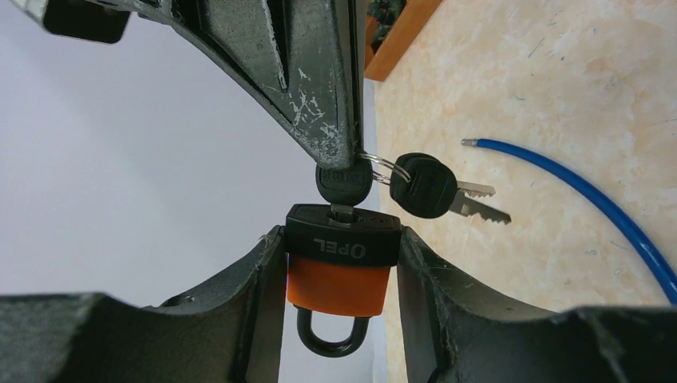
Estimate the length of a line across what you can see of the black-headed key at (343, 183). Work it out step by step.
True span ≈ 2.1 cm
Edge pixels: (317, 188), (372, 179)
Span in pixels = √((372 - 317)² + (188 - 179)²) = 56 px
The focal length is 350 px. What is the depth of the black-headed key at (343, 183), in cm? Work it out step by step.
Distance from the camera = focal length × true span / span in pixels = 350 × 2.1 / 56 = 13.1 cm
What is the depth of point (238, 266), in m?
0.100
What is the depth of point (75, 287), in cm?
50.6
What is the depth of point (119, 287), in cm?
52.3
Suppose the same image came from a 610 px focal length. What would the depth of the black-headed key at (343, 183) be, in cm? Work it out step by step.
Distance from the camera = focal length × true span / span in pixels = 610 × 2.1 / 56 = 22.9 cm
